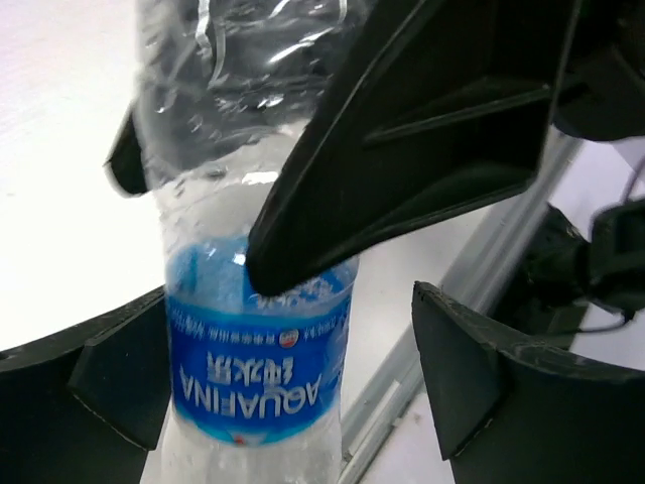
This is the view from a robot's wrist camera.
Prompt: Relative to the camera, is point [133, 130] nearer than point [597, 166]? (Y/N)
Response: Y.

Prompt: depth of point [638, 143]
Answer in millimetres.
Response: 553 mm.

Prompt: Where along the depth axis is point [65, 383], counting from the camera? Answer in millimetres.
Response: 76 mm.

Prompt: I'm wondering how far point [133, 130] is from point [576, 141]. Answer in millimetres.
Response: 611 mm.

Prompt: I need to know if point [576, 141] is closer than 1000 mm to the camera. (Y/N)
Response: Y.

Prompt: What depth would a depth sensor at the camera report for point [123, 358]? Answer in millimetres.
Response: 98 mm.

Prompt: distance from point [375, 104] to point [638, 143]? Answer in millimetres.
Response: 664 mm.

